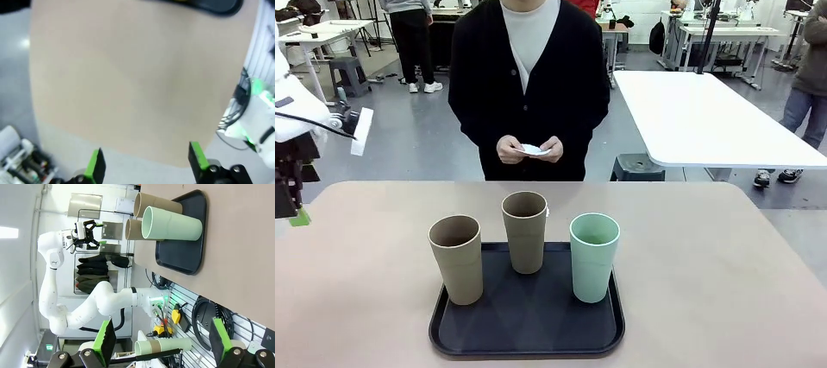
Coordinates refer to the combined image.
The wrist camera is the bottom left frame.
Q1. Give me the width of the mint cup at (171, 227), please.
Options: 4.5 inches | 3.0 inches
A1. 3.0 inches

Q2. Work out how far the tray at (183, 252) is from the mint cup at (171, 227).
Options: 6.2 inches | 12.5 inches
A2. 6.2 inches

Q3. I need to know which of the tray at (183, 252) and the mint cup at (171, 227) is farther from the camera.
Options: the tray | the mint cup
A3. the tray

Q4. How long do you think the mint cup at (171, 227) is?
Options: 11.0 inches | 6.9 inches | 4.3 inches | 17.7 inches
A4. 6.9 inches

